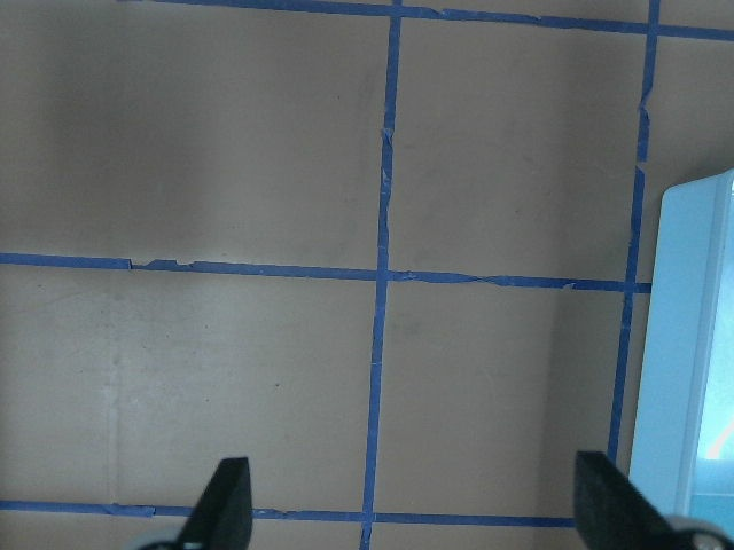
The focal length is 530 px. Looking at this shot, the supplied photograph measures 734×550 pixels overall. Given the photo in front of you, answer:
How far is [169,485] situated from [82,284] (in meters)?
0.21

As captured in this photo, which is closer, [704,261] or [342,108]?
[704,261]

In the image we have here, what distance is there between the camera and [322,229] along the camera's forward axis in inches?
19.55

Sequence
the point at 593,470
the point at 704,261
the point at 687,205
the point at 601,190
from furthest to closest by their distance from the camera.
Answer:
the point at 601,190
the point at 687,205
the point at 704,261
the point at 593,470

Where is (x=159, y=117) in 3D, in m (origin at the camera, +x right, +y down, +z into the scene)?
(-0.189, -0.142, 0.481)

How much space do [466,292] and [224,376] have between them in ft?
0.80

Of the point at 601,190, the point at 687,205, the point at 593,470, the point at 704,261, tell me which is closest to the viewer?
the point at 593,470

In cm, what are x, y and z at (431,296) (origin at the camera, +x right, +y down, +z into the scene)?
(5.9, 2.0, 50.6)

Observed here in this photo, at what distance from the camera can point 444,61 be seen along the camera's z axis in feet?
1.59

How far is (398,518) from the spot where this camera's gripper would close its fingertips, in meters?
0.41

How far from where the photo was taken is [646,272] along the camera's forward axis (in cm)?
51.0

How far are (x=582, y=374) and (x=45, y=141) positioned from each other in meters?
0.55

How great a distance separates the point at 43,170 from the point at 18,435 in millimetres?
253

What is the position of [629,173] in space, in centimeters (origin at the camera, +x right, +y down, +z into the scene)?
(24.4, -9.5, 50.1)

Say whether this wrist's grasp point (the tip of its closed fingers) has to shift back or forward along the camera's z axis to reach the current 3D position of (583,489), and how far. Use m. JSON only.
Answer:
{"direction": "back", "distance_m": 0.021}

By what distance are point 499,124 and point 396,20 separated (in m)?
0.13

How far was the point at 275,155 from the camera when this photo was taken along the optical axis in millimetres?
488

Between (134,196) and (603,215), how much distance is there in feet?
1.43

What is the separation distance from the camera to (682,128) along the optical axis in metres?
0.50

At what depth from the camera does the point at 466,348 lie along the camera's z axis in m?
0.51

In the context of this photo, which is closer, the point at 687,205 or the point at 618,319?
the point at 687,205

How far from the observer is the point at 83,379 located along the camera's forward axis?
50.3 cm

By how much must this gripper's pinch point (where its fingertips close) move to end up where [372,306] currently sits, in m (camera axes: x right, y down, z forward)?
(-0.009, -0.028, 0.345)

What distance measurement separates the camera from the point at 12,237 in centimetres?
48.7

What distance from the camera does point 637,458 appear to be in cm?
51.5

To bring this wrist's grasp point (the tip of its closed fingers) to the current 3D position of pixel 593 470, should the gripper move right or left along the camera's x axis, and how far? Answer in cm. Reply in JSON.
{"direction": "right", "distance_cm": 4.4}

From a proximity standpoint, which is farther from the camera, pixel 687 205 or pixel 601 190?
pixel 601 190
